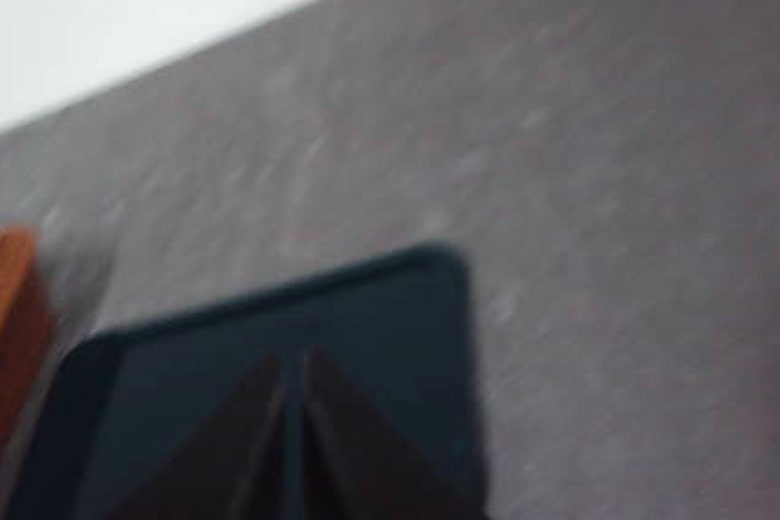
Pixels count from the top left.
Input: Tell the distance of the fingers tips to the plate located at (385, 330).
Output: 299 mm
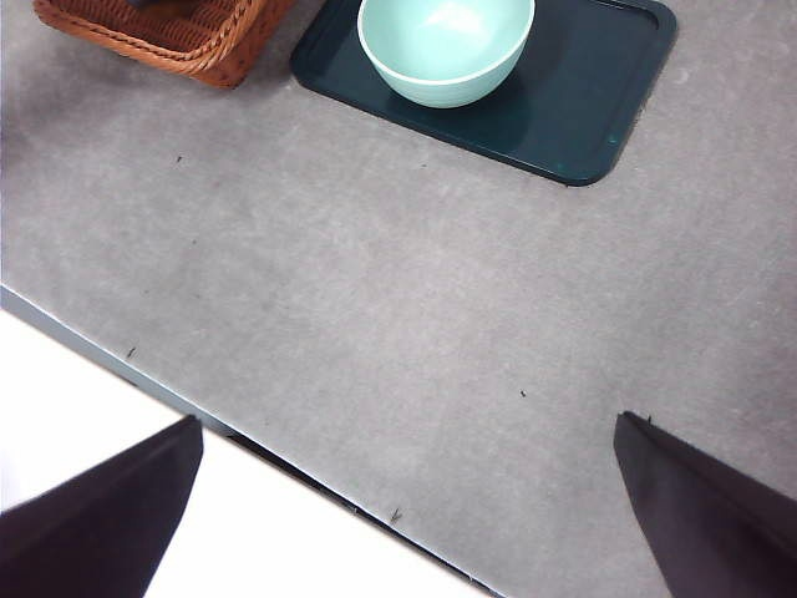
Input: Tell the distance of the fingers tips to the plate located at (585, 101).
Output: 356 mm
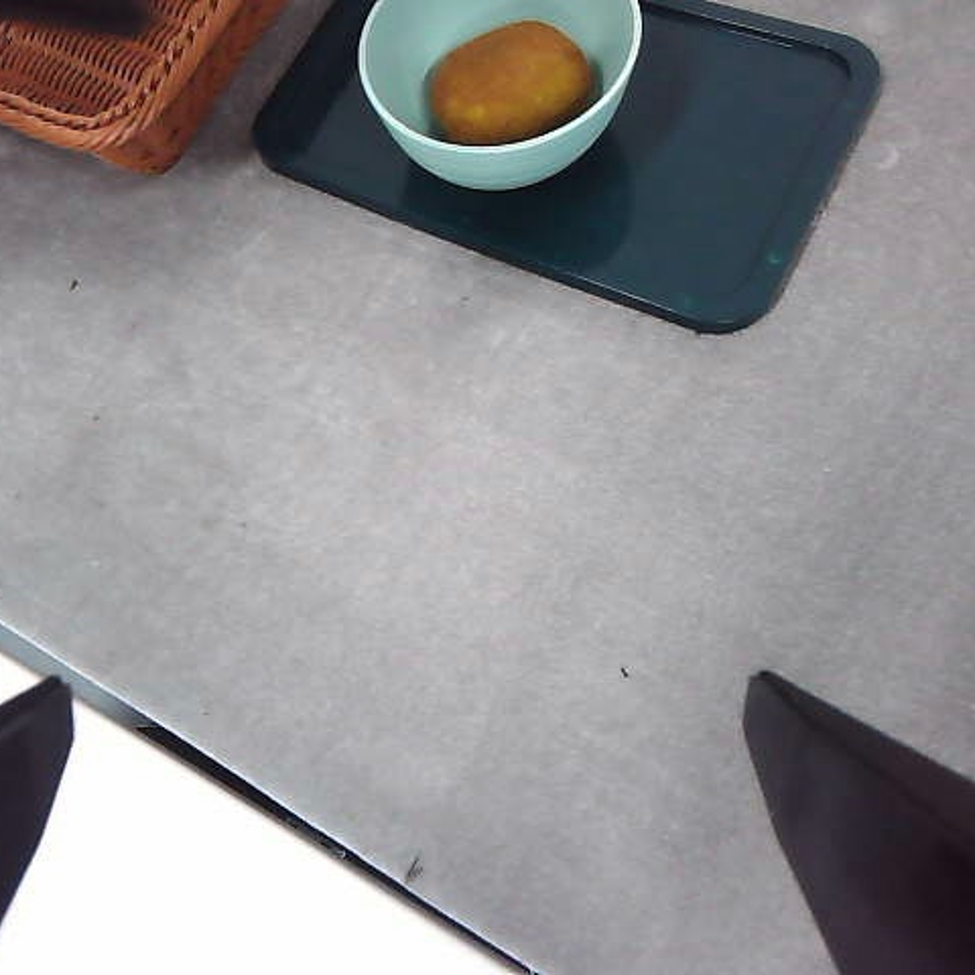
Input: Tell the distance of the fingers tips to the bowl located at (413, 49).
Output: 377 mm
